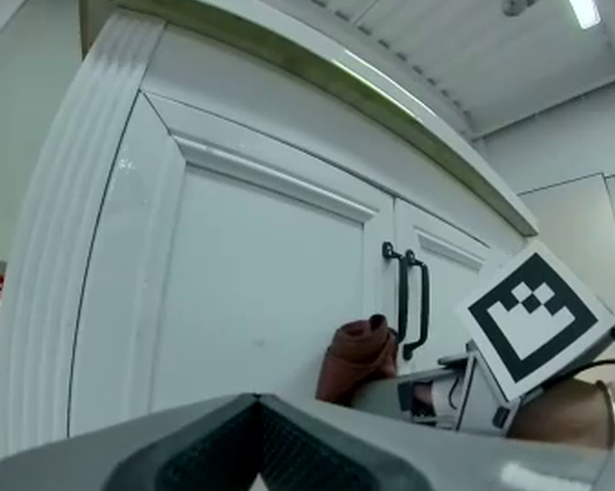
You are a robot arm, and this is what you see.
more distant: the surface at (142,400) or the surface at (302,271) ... surface at (302,271)
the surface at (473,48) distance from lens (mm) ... 2119
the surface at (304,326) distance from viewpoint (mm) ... 228
